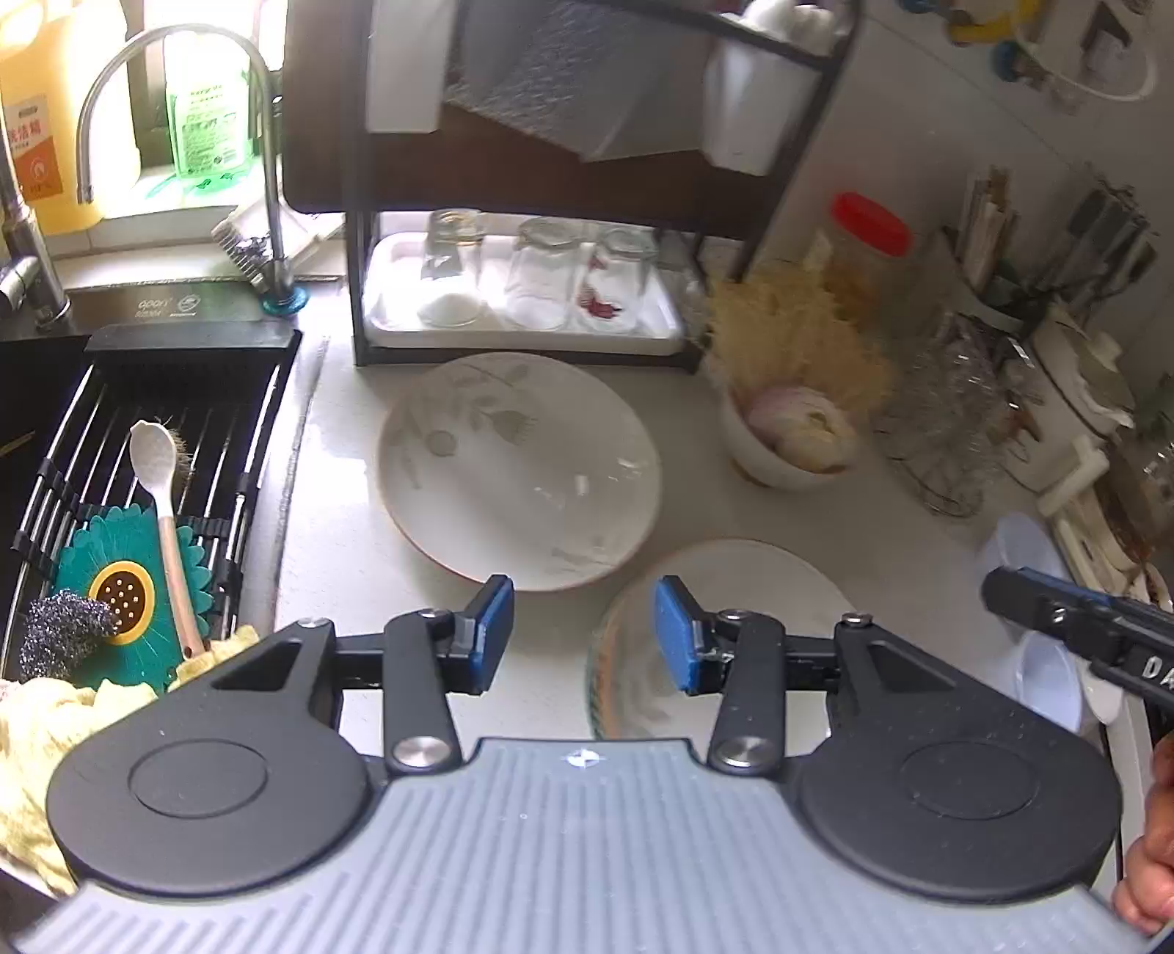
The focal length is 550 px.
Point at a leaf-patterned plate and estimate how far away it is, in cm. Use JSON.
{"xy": [515, 465], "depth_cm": 38.1}
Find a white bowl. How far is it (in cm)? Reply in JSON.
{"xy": [752, 455], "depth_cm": 38.1}
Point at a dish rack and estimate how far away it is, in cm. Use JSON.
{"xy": [210, 379], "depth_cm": 39.4}
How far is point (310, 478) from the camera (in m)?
0.337
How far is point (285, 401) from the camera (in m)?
0.368
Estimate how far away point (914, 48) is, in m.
0.353
